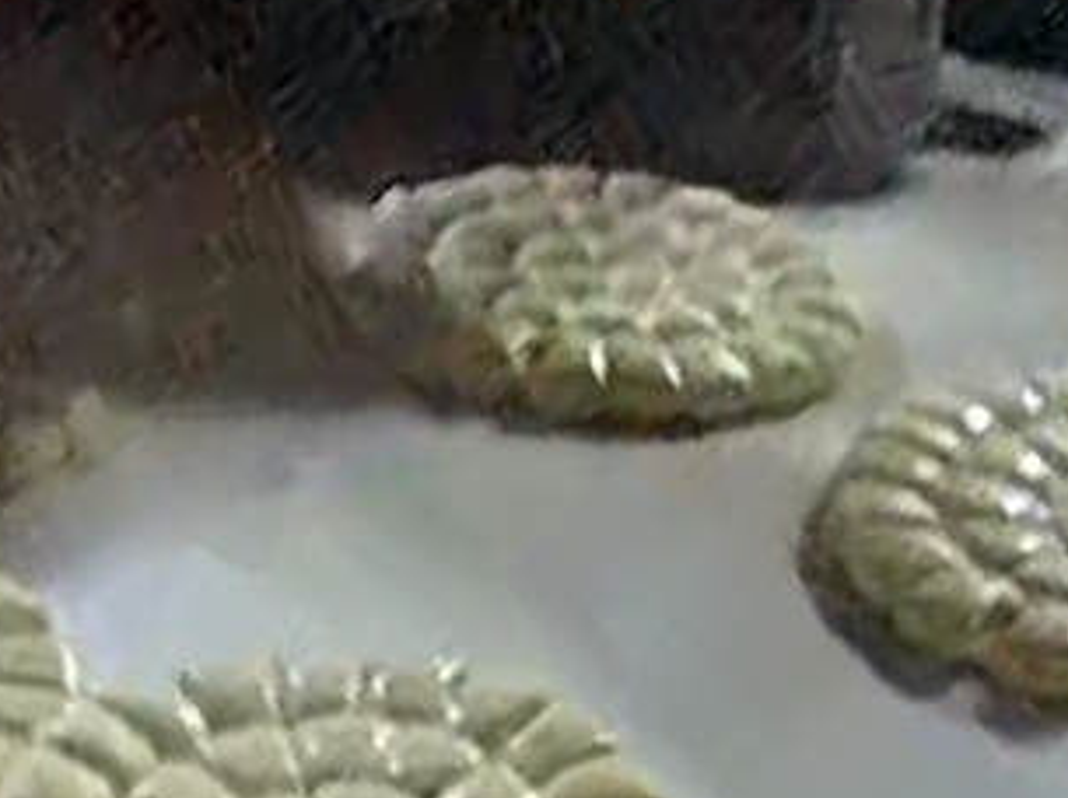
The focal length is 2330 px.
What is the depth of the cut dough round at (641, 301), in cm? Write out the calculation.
Edges: (357, 291), (864, 320)
Physical size ≈ 27.3 cm
Size in the image = sqrt((864 - 357)^2 + (320 - 291)^2) = 508 px
Depth = focal length * physical size / size in the image = 2330 * 27.3 / 508 = 125.2 cm
